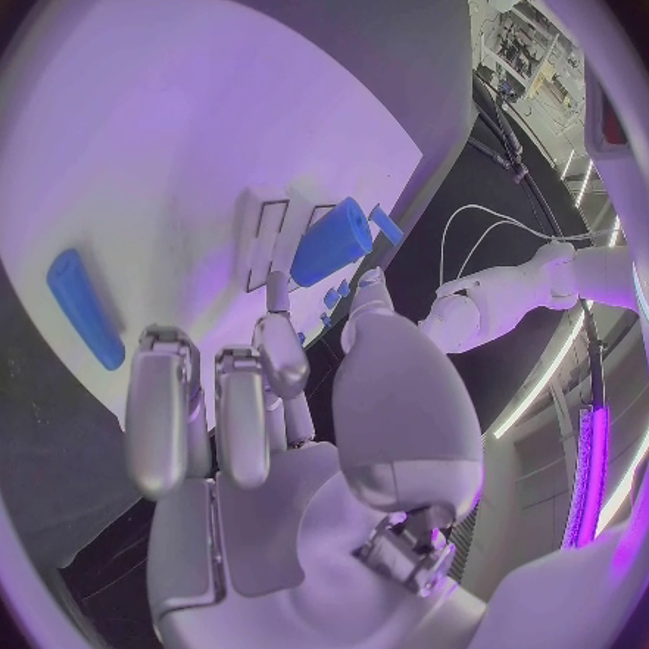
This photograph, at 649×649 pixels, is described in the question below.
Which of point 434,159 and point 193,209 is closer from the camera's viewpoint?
point 193,209

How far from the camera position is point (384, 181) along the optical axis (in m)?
0.21

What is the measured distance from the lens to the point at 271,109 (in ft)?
0.22

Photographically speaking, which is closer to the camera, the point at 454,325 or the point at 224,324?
the point at 224,324

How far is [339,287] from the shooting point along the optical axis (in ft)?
1.05

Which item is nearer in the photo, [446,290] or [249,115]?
[249,115]

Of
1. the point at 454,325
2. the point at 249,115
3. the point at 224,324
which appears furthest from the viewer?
the point at 454,325

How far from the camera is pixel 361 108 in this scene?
0.10 meters

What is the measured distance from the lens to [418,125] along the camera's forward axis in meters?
0.17

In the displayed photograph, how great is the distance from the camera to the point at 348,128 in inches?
4.35

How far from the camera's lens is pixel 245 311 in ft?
0.53

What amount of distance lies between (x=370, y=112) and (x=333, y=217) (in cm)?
7.7

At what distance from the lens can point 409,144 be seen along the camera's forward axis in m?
0.19

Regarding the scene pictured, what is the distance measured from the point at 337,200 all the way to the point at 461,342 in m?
0.29

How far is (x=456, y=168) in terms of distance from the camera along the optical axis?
50.8cm

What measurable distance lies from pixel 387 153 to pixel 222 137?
0.559ft

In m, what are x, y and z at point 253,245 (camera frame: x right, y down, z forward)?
(-0.040, -0.036, 0.104)

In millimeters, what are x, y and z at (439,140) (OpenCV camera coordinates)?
(198, -252, 252)

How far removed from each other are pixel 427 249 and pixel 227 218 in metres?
0.72

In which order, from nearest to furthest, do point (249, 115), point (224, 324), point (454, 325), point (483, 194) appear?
point (249, 115) → point (224, 324) → point (454, 325) → point (483, 194)

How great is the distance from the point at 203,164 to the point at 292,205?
53 mm

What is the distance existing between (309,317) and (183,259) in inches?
9.59

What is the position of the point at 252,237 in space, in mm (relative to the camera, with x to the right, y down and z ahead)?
(-40, -39, 101)
